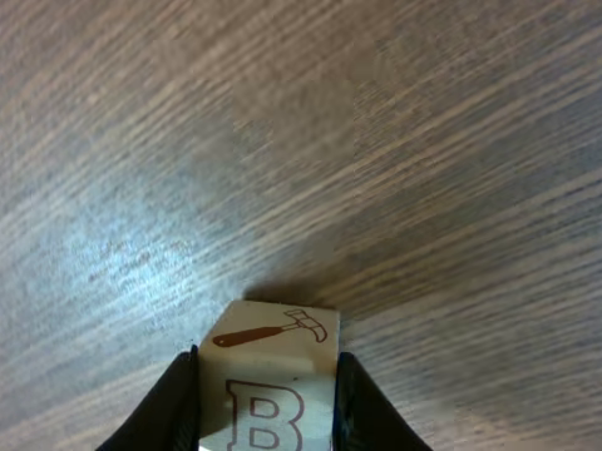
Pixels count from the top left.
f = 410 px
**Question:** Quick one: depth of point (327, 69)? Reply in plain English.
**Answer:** About 4.0 inches from the camera.

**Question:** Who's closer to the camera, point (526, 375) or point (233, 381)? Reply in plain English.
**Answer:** It's point (233, 381).

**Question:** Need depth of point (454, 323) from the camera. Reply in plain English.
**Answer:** Point (454, 323) sits about 4.2 inches away.

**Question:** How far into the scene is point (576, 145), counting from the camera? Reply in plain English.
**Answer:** Looks like 3.7 inches.

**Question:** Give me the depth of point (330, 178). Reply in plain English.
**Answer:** Looks like 4.1 inches.

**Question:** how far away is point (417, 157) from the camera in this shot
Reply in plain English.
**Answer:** Roughly 4.0 inches.

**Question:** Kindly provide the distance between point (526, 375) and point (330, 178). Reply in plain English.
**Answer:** About 2.7 inches.

